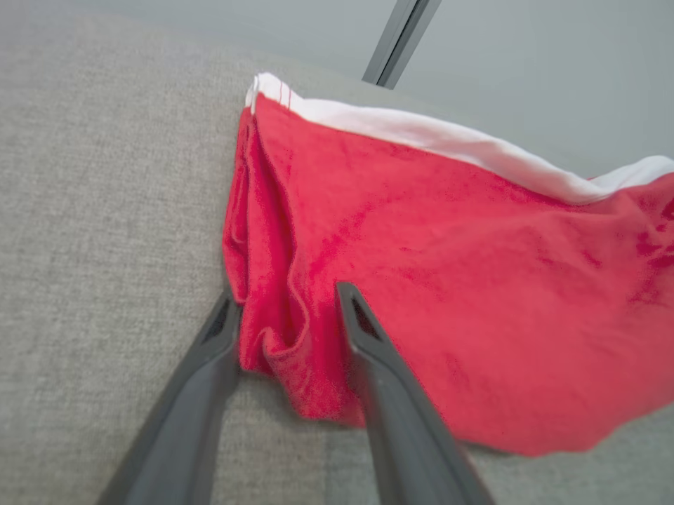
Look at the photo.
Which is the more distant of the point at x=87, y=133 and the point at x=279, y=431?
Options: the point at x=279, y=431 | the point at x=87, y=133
the point at x=87, y=133

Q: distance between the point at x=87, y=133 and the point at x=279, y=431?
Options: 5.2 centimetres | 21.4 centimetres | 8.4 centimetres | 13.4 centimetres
13.4 centimetres

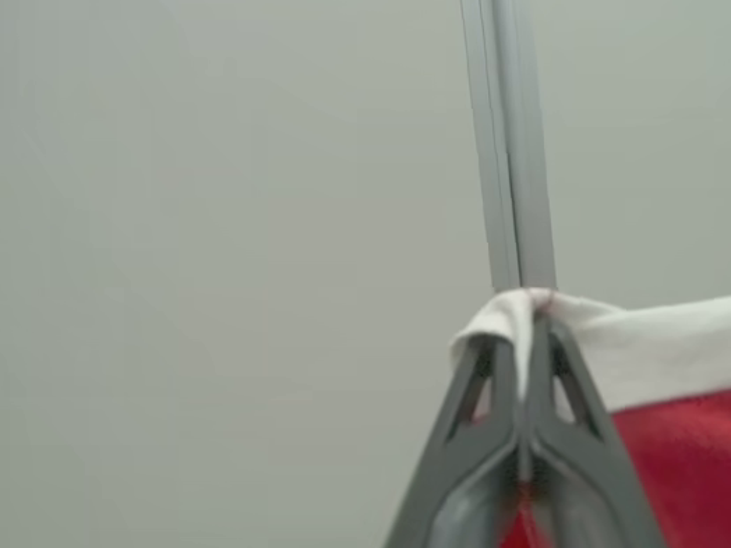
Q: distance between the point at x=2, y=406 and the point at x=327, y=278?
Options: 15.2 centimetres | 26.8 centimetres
26.8 centimetres

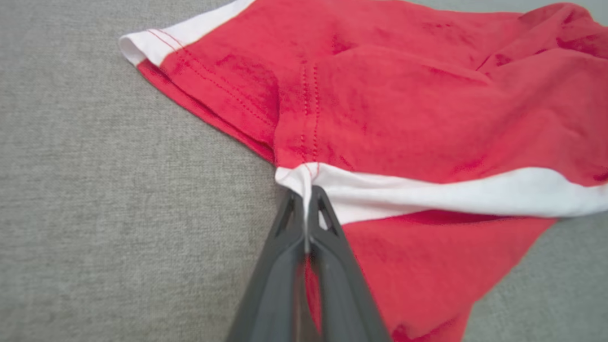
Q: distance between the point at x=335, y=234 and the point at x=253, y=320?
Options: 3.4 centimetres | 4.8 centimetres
3.4 centimetres

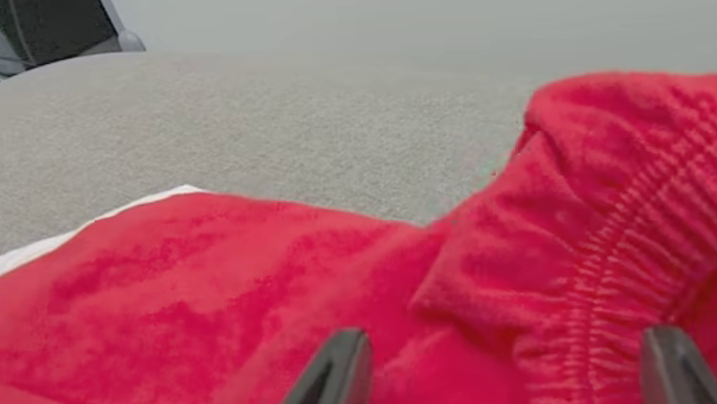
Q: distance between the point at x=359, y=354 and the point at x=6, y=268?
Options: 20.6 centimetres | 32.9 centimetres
20.6 centimetres

